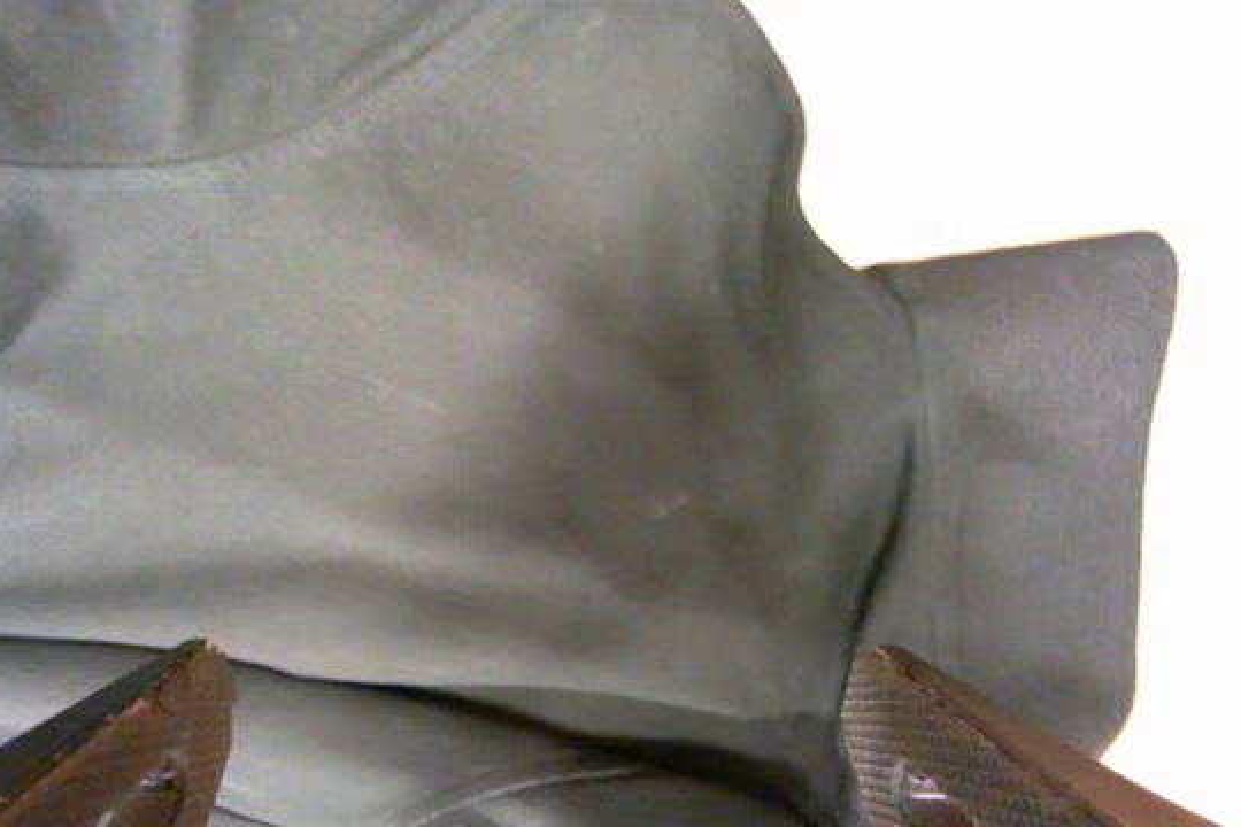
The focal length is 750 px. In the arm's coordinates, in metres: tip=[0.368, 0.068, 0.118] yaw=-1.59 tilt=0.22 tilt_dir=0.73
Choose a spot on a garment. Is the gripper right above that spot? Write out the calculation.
Garment: at (364, 364)
Going straight down, the gripper lands at: (607, 417)
Offset right in the picture ≈ -0.073 m
Offset up in the picture ≈ 0.013 m
Picture right, in the arm's axes = (cos(yaw), sin(yaw)) = (cos(-1.59), sin(-1.59)) = (-0.019, -1.000)
Picture up, in the arm's axes = (-sin(yaw), cos(yaw)) = (1.000, -0.019)
Move = offset right × picture right + offset up × picture up = -0.073 × (-0.019, -1.000) + 0.013 × (1.000, -0.019) = (0.014, 0.073) m
Goal = tip + move = (0.368, 0.068) + (0.014, 0.073) = (0.382, 0.141) m
Distance to move = √(0.014² + 0.073²) = 0.074 m
Lined up (within 0.02 m)? 0.074 ≥ 0.02, so no
